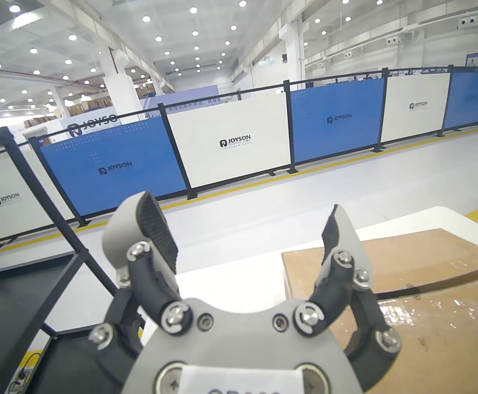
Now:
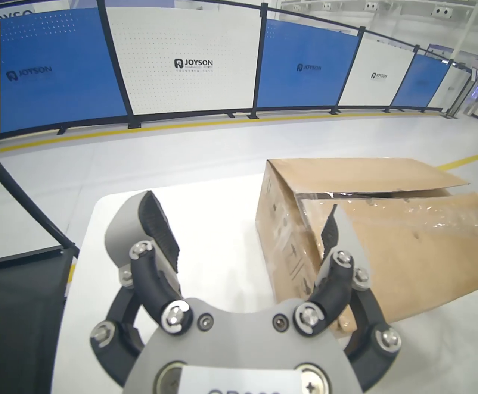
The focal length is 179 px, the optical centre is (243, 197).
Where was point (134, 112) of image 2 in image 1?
[192, 186]
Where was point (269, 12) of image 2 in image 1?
[291, 85]
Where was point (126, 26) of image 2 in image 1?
[183, 125]
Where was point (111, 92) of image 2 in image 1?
[174, 174]
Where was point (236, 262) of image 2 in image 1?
hidden
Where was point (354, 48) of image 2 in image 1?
[382, 89]
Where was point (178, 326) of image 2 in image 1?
on the gripper
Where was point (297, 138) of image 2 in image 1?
[342, 184]
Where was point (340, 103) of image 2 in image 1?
[382, 139]
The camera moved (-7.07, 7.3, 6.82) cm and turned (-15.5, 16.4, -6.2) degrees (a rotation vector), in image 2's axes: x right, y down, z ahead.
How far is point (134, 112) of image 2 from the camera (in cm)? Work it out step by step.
In image 1: (192, 186)
Lens distortion: small
With the camera's turn undone = (192, 186) rotated by (15.5, -16.4, 6.2) degrees = (129, 120)
Parallax in y = 120 - 112 = 8 px, too small to triangulate
Estimated depth ≈ 192.6 cm
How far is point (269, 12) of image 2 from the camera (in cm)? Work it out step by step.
In image 1: (291, 85)
Lens distortion: too large to triangulate
Estimated depth ≈ 172.3 cm
